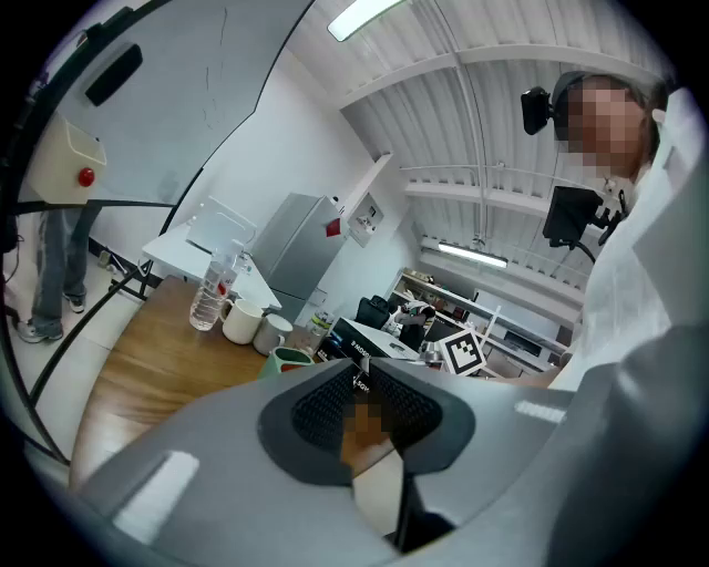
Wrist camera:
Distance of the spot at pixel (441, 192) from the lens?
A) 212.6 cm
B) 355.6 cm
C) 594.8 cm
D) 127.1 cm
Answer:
A
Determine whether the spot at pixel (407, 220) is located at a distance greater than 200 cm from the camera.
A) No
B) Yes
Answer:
B
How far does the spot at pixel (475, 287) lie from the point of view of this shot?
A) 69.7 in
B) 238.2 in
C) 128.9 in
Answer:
C
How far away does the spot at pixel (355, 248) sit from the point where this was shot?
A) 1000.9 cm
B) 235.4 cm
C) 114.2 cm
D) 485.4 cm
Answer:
B
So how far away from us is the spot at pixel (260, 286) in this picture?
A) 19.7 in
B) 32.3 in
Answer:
B
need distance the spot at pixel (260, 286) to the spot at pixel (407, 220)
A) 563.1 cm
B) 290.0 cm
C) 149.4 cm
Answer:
B
